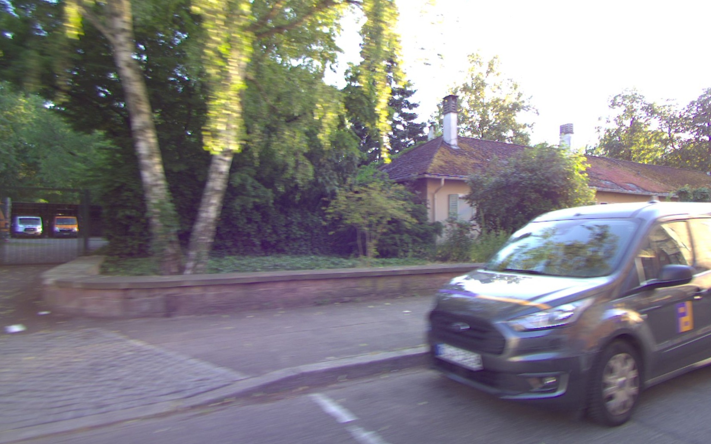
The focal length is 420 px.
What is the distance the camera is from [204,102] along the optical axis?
518 cm

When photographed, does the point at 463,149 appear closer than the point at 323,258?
No

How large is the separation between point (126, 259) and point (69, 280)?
5795mm

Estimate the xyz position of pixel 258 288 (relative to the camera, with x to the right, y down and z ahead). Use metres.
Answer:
(-1.52, 1.00, 6.78)

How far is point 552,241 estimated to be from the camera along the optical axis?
17.7 ft

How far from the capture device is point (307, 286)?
23.9ft

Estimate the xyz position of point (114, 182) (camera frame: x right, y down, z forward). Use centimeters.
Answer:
(-655, -105, 1191)

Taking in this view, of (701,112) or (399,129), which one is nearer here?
(399,129)

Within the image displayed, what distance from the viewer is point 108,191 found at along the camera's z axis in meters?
12.0

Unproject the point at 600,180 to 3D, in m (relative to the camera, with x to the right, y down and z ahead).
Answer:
(13.84, -2.25, 23.33)

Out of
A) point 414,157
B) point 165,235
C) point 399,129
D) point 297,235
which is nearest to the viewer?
point 165,235

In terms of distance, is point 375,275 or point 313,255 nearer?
point 375,275

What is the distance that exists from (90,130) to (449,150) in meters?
15.1

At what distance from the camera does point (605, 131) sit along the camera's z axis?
150 ft

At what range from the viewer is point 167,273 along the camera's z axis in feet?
23.9

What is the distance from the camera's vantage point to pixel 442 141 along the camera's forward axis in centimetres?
2184

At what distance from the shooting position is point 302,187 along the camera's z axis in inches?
564

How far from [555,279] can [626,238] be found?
0.83 m

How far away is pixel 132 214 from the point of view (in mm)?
12307

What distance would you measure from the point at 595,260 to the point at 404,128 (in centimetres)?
2519

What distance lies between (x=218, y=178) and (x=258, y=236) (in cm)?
703

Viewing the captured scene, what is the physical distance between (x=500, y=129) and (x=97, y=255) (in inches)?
1205

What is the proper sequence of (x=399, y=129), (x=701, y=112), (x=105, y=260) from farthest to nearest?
(x=701, y=112)
(x=399, y=129)
(x=105, y=260)
